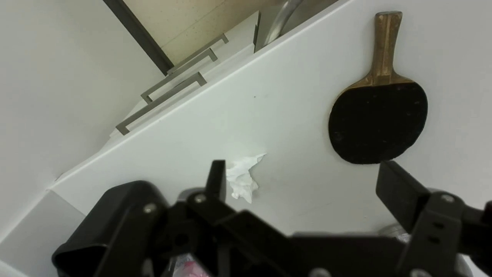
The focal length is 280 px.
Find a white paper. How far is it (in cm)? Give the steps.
Location: (243, 184)
Edges: (237, 198), (247, 156)
Span in the image = sqrt((247 - 237)^2 + (198 - 156)^2) = 43 px
Real span: about 8.5 cm
Distance from the camera = focal length * real span / span in the image = 280 * 8.5 / 43 = 55.3 cm
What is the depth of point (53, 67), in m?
0.721
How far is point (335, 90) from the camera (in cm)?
44.4
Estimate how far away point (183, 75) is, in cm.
77.8
